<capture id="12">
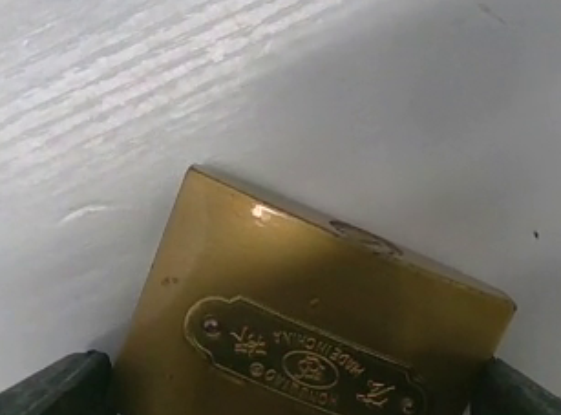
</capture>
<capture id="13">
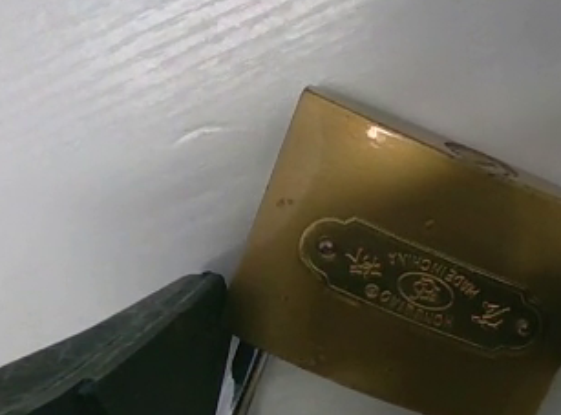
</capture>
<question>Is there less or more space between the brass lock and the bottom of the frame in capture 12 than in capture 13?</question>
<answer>less</answer>
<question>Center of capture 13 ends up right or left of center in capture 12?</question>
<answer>left</answer>
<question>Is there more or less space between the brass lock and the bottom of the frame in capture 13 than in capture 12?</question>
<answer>more</answer>
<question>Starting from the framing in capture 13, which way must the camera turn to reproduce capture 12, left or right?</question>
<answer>right</answer>
